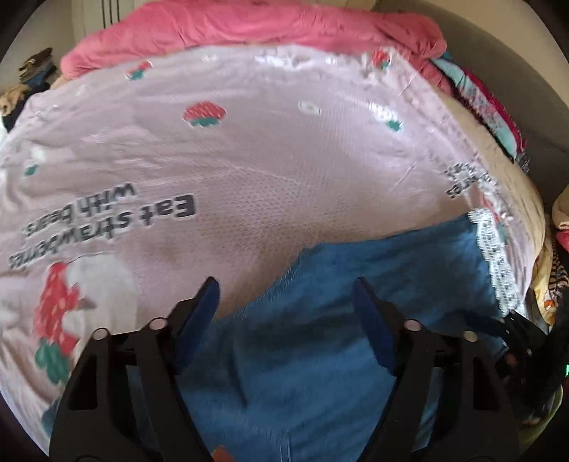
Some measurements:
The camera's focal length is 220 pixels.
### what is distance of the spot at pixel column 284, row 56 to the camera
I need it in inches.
15.5 inches

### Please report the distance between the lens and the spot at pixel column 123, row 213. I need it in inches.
6.3 inches

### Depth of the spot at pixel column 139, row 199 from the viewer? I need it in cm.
17.0 centimetres

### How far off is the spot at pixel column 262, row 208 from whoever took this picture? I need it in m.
0.192 metres

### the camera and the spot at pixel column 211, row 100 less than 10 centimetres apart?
No

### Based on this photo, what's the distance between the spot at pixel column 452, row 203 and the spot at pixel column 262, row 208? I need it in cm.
27.4 centimetres

